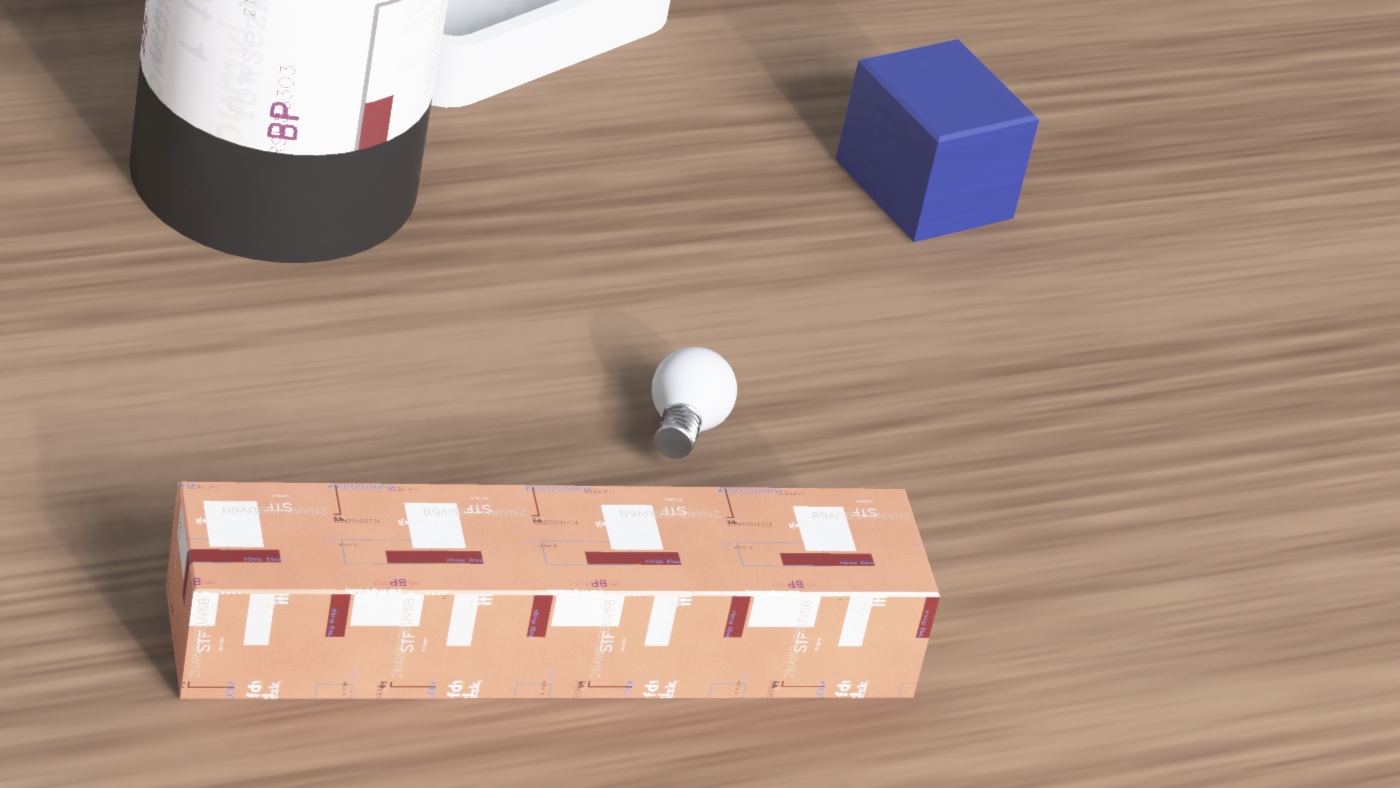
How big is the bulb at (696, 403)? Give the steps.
Actual span ≈ 2.3 cm
Opposite edges: (654, 403), (734, 403)
Span in pixels = 734 − 654 = 80 px
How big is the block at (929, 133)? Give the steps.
Actual span ≈ 7.0 cm
Opposite edges: (858, 62), (1013, 217)
Span in pixels = √((1013 − 858)² + (217 − 62)²) = 219 px
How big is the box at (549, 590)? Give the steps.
Actual span ≈ 20.5 cm
Opposite edges: (166, 590), (937, 590)
Span in pixels = 937 − 166 = 771 px
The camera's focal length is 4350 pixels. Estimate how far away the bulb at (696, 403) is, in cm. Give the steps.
Distance = focal length × actual span / span in pixels = 4350 × 2.3 / 80 = 125.1 cm
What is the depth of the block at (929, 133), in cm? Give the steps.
Distance = focal length × actual span / span in pixels = 4350 × 7.0 / 219 = 139.0 cm
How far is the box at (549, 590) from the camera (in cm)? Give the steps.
Distance = focal length × actual span / span in pixels = 4350 × 20.5 / 771 = 115.7 cm
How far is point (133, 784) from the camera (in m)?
1.11
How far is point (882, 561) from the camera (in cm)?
117.0
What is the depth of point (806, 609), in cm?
115.8
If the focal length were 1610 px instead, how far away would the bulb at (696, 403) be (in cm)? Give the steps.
Distance = focal length × actual span / span in pixels = 1610 × 2.3 / 80 = 46.3 cm
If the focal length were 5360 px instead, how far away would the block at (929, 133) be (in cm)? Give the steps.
Distance = focal length × actual span / span in pixels = 5360 × 7.0 / 219 = 171.3 cm
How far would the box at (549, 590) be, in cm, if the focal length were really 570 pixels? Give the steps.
Distance = focal length × actual span / span in pixels = 570 × 20.5 / 771 = 15.2 cm
